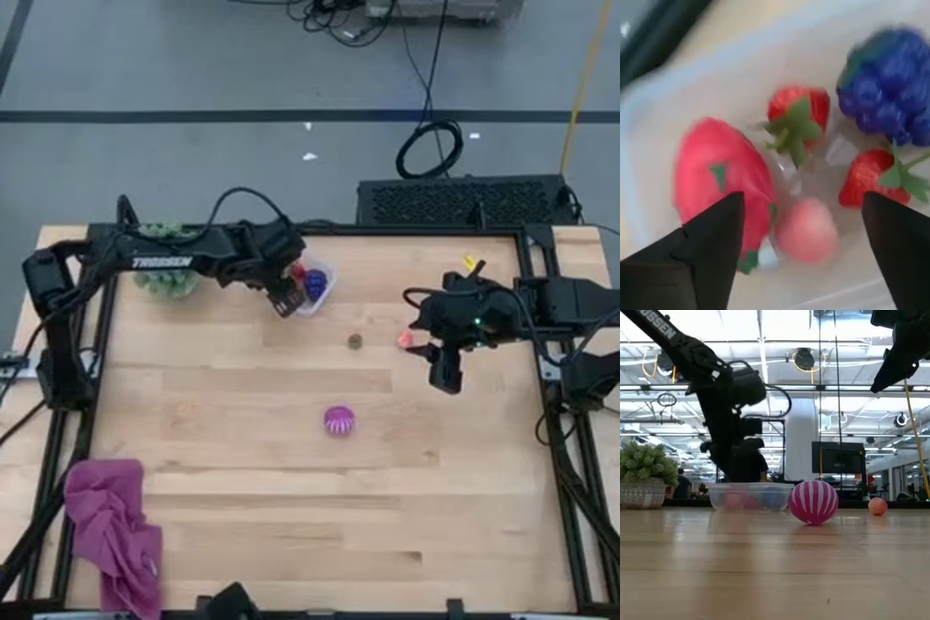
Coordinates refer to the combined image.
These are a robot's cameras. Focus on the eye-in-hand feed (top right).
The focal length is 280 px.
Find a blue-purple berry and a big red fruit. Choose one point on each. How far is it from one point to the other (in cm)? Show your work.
Blue-purple berry: at (900, 84), depth ≈ 11.2 cm
Big red fruit: at (714, 176), depth ≈ 11.8 cm
Gap across the image ≈ 8.5 cm
Depth gap = 11.8 - 11.2 = 0.6 cm
Total distance = √(gap across the image² + depth gap²) = √(8.5² + 0.6²) = 8.5 cm
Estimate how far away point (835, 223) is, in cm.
15.3
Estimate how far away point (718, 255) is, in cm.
7.4
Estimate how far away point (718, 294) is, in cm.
7.6
